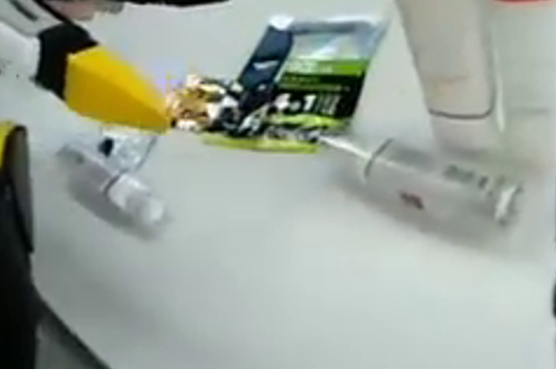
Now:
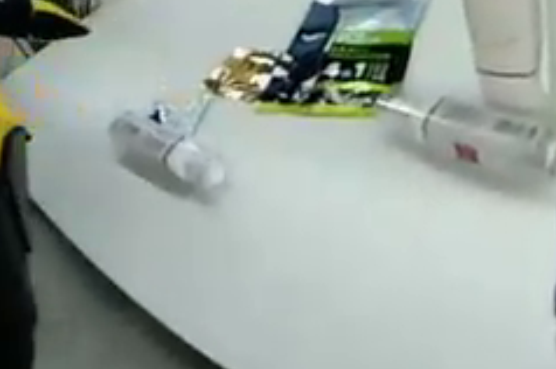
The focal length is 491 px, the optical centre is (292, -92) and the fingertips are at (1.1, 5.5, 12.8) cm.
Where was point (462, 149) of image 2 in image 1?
[408, 197]
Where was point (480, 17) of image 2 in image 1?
[424, 57]
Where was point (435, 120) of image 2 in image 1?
[381, 162]
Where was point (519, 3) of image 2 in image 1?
[469, 41]
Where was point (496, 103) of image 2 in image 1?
[448, 146]
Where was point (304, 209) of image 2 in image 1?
[244, 250]
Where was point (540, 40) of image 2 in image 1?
[494, 79]
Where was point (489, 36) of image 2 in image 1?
[436, 76]
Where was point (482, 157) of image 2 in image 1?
[428, 206]
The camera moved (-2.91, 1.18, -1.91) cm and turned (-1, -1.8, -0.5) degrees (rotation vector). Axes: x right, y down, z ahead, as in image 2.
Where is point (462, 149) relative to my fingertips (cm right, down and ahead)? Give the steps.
In image 1: (408, 197)
Lens distortion: too large to triangulate
Depth by eye ≈ 24.0 cm
Right of the camera ≈ 9.6 cm
Down from the camera ≈ 13.6 cm
Offset = (right, down, depth) - fingertips = (9.6, 13.6, 24.0) - (1.1, 5.5, 12.8) = (8.5, 8.1, 11.2) cm
Would closing now pinch that exact spot? no
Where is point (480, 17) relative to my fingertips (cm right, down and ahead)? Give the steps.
In image 1: (424, 57)
Lens distortion: too large to triangulate
Depth by eye ≈ 25.6 cm
Right of the camera ≈ 10.5 cm
Down from the camera ≈ 6.1 cm
Offset = (right, down, depth) - fingertips = (10.5, 6.1, 25.6) - (1.1, 5.5, 12.8) = (9.4, 0.6, 12.8) cm
Would closing now pinch that exact spot? no
